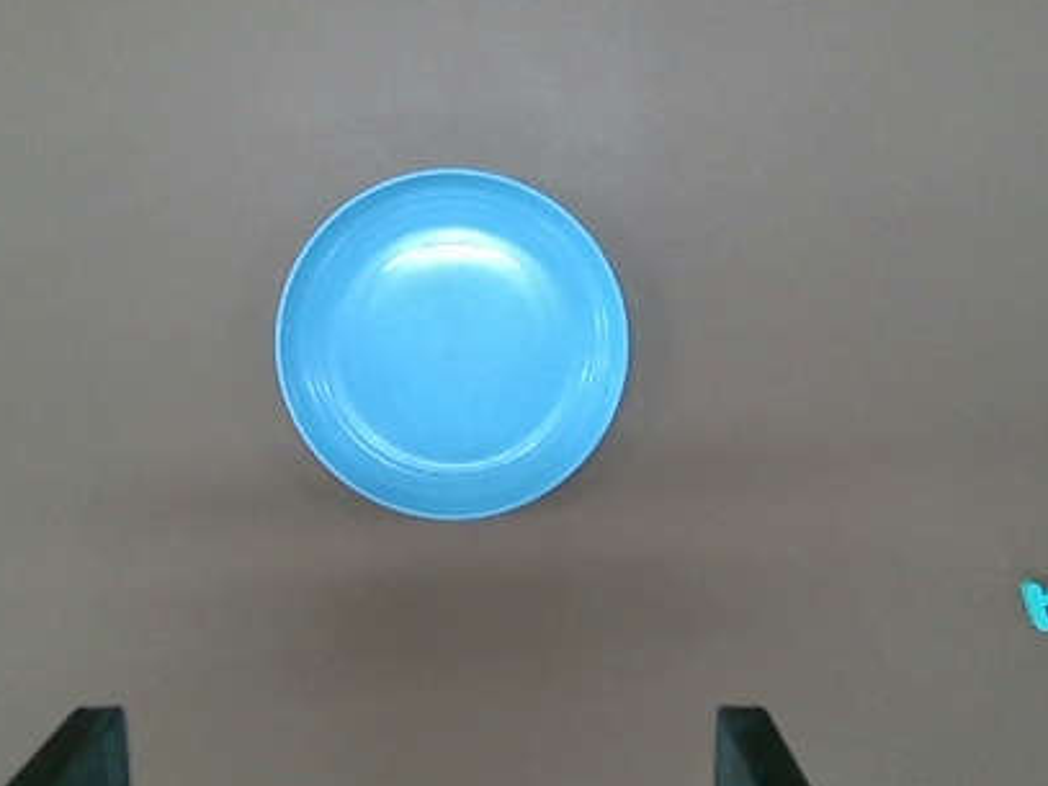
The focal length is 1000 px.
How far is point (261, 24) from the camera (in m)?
0.562
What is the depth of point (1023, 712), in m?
0.607
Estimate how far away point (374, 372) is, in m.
0.575
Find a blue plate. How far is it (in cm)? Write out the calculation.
Location: (454, 320)
Opposite edges: (276, 345), (626, 345)
Size in pixels = 626 - 276 = 350 px
Actual size ≈ 19.6 cm
Distance from the camera = focal length × actual size / size in pixels = 1000 × 19.6 / 350 = 56.0 cm
